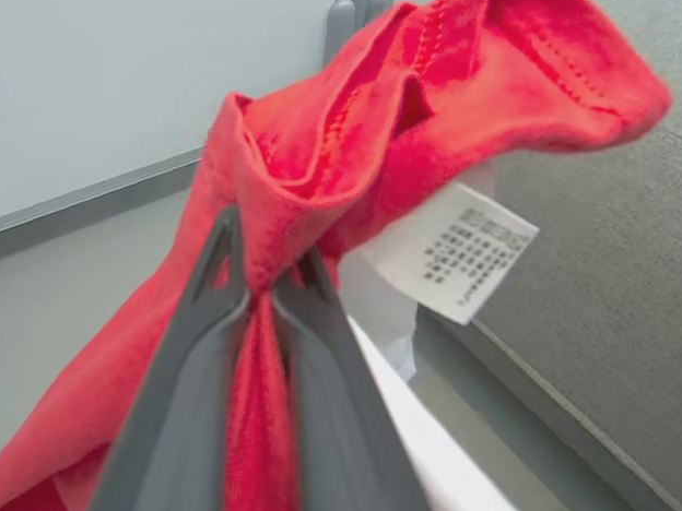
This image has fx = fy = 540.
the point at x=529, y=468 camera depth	559 mm.
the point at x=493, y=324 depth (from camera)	487 mm.
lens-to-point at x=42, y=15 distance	462 mm.
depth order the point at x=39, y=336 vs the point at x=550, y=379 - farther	The point at x=39, y=336.
